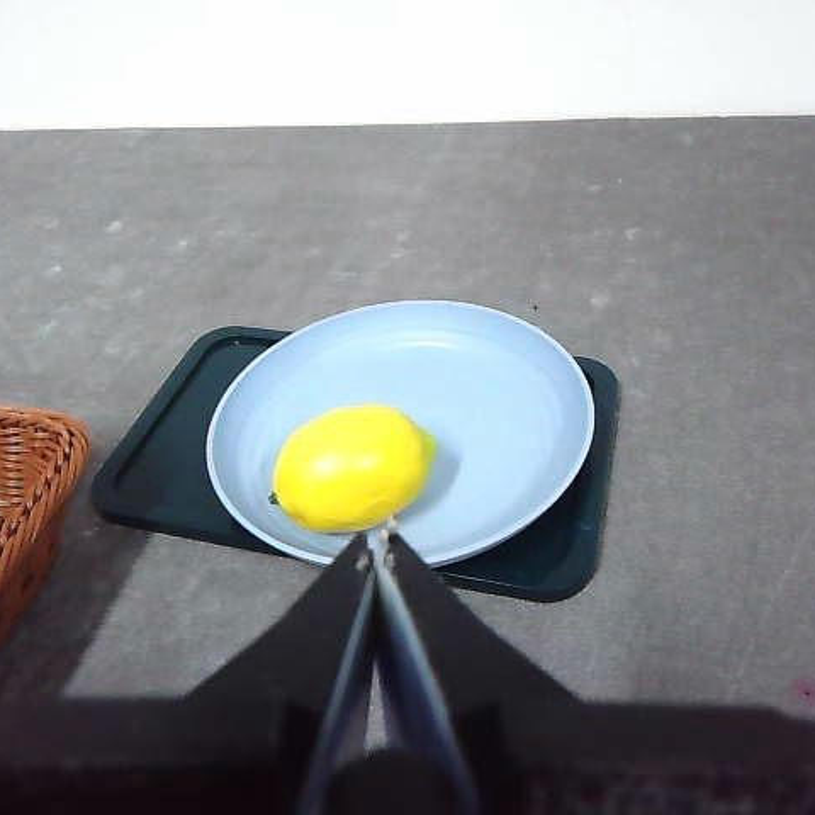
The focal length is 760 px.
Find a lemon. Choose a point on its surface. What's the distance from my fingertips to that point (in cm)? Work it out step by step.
Where the fingertips would meet: at (383, 589), depth ≈ 12.3 cm
Lemon: at (350, 471), depth ≈ 33.6 cm
Forward = object depth - fingertip depth = 33.6 - 12.3 = 21.3 cm
Right of the fingertips ≈ -1.3 cm
Down from the fingertips ≈ -0.1 cm
Distance = √(forward² + right² + down²) = √(21.3² + (-1.3)² + (-0.1)²) = 21.3 cm
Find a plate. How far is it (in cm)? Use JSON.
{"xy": [500, 399], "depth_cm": 41.7}
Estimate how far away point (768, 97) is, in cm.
64.8
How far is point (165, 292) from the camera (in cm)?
57.1
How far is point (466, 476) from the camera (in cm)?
38.5
